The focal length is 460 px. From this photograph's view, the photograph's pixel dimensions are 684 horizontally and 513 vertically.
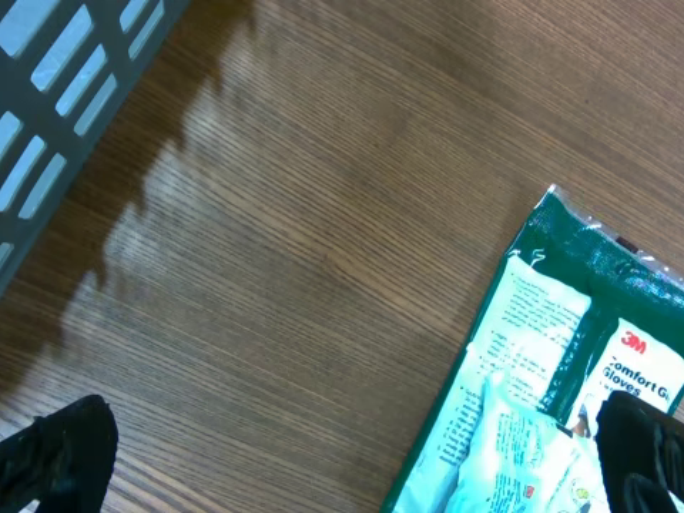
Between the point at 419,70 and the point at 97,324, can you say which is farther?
the point at 419,70

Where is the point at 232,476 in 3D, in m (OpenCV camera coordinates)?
(-0.052, 0.106, 0.222)

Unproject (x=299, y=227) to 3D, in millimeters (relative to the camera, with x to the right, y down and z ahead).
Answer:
(-21, -15, 239)

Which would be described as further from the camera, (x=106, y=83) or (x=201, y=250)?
(x=201, y=250)

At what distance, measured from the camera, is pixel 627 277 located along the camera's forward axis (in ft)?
0.854

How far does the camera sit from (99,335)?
21.7 centimetres

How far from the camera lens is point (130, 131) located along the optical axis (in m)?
0.228

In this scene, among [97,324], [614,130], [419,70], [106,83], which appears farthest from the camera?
[614,130]

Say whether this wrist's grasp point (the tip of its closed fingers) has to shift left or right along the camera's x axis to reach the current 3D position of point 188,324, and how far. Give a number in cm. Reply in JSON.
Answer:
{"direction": "left", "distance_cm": 7.6}

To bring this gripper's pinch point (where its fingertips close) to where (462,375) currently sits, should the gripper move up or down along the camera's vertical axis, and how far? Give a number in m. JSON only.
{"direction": "down", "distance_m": 0.028}

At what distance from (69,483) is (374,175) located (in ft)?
0.656

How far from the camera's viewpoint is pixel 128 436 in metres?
0.215

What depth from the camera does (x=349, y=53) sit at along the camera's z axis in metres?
0.253

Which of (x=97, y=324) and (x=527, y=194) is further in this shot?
(x=527, y=194)

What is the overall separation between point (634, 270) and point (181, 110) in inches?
10.43

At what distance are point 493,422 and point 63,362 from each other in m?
0.210

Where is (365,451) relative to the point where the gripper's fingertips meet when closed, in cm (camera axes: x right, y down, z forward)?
(1.0, 6.5, 14.0)

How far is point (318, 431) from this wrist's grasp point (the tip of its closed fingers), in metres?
0.147

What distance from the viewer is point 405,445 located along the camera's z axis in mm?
239

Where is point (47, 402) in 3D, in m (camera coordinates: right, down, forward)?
(-0.132, 0.066, 0.210)

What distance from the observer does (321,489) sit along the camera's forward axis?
0.229 m

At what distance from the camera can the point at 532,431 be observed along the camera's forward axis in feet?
0.785

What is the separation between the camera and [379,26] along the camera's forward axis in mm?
258

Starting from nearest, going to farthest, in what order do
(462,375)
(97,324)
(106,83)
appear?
(106,83)
(97,324)
(462,375)

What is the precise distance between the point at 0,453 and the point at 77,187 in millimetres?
179

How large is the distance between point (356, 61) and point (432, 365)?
17.0 cm

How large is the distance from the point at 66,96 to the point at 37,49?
0.029 m
